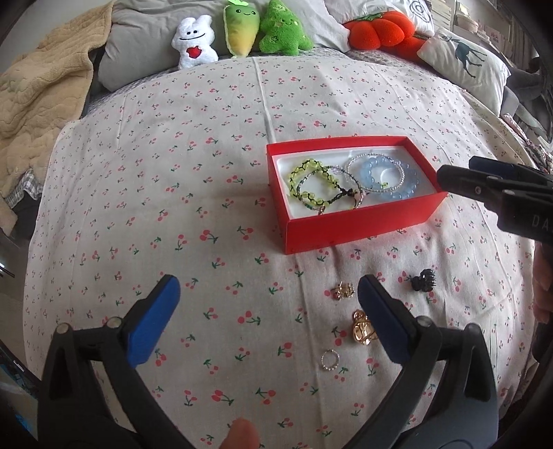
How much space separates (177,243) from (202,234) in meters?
0.028

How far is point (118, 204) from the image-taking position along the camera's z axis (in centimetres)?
23.5

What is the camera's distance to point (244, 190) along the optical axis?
0.232 metres

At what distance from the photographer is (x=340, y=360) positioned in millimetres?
137

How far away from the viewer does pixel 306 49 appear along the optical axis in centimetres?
48.7

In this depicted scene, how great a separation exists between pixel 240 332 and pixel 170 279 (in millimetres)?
90

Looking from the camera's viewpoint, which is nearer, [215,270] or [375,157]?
[215,270]

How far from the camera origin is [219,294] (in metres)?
0.172

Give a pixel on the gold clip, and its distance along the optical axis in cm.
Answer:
[363,332], 14.7 cm

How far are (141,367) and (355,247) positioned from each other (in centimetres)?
23.7

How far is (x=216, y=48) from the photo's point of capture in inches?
17.97

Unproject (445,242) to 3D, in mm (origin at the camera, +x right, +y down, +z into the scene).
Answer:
(207, 29, 181)

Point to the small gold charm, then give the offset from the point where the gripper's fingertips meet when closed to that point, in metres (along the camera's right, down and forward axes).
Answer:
(342,291), offset (0.067, 0.031, 0.042)

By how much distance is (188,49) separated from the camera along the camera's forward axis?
41.0cm

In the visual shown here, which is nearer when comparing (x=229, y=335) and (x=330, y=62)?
(x=229, y=335)

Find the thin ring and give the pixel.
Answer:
(330, 360)

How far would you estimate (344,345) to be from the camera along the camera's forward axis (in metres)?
0.144

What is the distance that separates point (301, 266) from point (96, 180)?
0.352 m

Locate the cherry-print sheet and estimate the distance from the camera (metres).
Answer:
[207, 173], 0.249 metres

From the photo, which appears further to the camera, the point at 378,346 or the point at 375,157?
the point at 375,157

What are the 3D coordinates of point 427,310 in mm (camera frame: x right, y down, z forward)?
(155, 90, 148)
